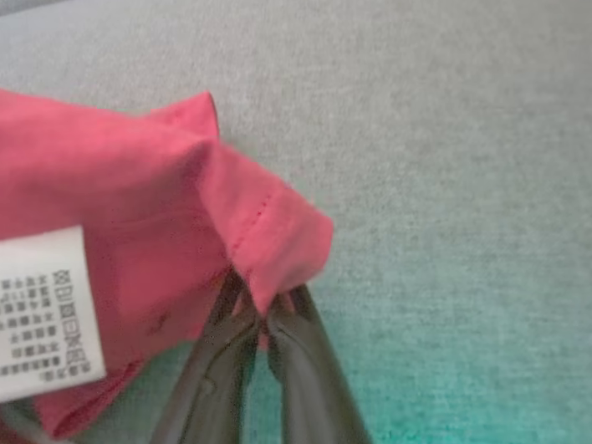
**Which one is closer to the lens, the point at (254, 5) or the point at (322, 53), in this image?
A: the point at (322, 53) B: the point at (254, 5)**
A

**Between the point at (475, 52) and the point at (48, 364), which is at greater depth?
A: the point at (48, 364) B: the point at (475, 52)**
B

**Please give distance of the point at (283, 116) from the point at (48, 364).
A: 11.7 cm B: 2.6 cm C: 5.5 cm**
A

**Compare the depth of the point at (401, 101) and the point at (583, 398). Which is farther?
A: the point at (583, 398) B: the point at (401, 101)**
B

**Check whether the distance from the camera to the point at (283, 116) exceeds 21 cm.
A: Yes B: No**
B

**how far is the point at (401, 101) from the point at (475, 52) in real life
A: 6.0 cm B: 4.1 cm**
B

